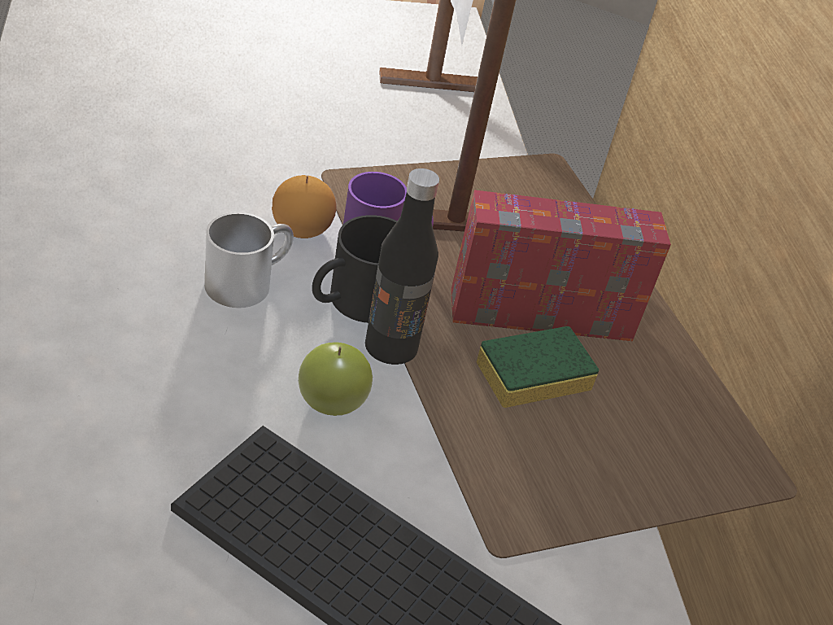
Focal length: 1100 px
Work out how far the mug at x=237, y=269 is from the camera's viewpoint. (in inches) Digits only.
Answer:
47.3
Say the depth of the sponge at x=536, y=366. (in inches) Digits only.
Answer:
46.9
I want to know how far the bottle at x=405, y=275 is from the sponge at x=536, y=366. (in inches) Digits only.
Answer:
7.3
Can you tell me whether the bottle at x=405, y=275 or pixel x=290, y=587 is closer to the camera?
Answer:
pixel x=290, y=587
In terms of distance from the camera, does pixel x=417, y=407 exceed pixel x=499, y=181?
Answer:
No.
